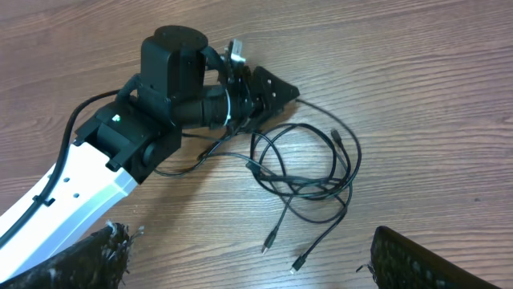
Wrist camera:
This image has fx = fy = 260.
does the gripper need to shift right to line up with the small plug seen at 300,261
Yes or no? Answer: Yes
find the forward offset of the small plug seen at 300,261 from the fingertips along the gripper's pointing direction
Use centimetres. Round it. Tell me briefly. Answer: 24 cm forward.
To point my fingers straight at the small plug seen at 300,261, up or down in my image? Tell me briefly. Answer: Direction: down.
